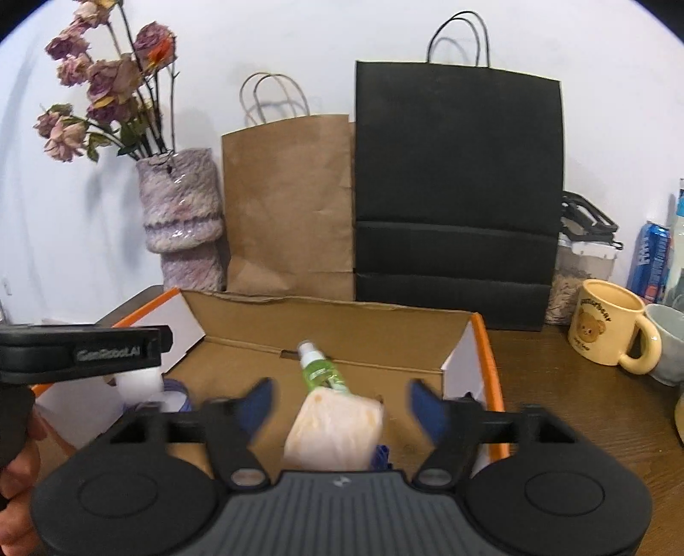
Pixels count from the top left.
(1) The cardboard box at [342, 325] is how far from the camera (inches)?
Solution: 12.0 in
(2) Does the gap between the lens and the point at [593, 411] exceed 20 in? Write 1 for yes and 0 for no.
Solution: 0
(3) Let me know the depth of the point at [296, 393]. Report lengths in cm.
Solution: 28.3 cm
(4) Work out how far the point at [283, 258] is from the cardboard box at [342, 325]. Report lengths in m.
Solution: 0.179 m
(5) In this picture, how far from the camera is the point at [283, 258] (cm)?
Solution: 43.7 cm
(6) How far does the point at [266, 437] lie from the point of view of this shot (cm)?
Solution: 23.6 cm
